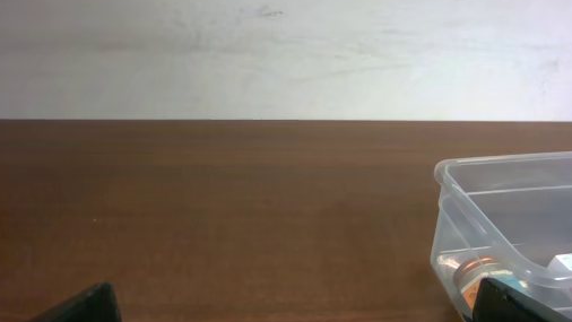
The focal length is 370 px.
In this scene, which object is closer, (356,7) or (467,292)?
(467,292)

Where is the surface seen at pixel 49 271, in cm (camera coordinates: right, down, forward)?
(-21.3, 10.0, 33.4)

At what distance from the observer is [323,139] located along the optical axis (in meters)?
0.563

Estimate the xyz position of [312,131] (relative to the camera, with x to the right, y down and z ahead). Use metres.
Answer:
(0.043, -0.047, 0.589)

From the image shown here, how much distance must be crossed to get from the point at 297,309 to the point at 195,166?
0.871 ft

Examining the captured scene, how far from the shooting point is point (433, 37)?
558mm

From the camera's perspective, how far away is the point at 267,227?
383 millimetres

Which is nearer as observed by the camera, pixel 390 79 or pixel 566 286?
pixel 566 286

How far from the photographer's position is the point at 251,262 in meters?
0.339

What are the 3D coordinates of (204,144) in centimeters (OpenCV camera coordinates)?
(-12.2, -2.5, 55.7)

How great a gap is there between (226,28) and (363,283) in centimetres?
42.6

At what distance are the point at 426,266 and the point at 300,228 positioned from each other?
0.420 ft

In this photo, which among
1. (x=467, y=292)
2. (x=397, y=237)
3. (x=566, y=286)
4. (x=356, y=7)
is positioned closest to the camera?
(x=566, y=286)

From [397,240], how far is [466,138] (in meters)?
0.286

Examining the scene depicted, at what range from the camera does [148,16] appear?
560 millimetres

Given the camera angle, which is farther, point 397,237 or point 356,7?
point 356,7

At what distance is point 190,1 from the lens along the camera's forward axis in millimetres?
548

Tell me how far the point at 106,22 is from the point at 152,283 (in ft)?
1.407

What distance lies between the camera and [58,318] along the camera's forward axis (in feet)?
0.244

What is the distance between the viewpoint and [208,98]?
62.2 cm

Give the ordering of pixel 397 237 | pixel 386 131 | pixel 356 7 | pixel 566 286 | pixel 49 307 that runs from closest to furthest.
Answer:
1. pixel 566 286
2. pixel 49 307
3. pixel 397 237
4. pixel 356 7
5. pixel 386 131

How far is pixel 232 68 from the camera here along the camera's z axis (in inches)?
23.40

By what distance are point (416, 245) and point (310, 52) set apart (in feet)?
1.146
